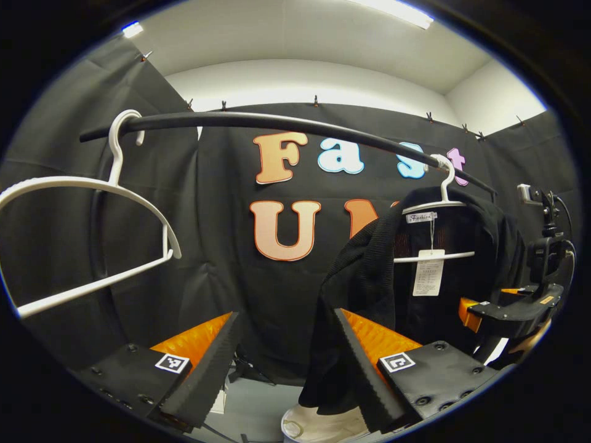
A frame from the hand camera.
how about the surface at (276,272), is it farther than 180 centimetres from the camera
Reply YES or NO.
NO.
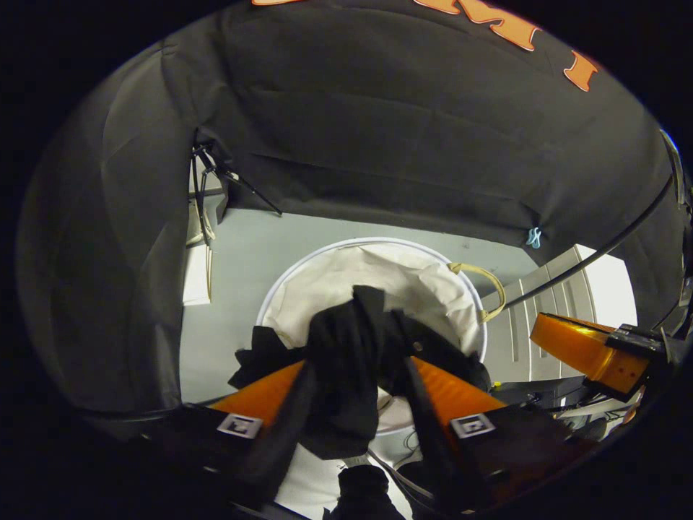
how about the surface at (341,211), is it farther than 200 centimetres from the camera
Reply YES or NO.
NO.
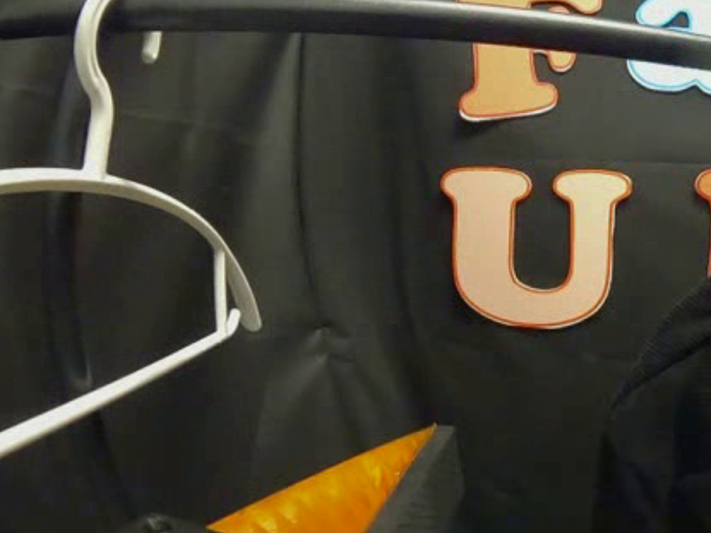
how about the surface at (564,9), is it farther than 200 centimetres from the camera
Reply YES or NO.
NO.
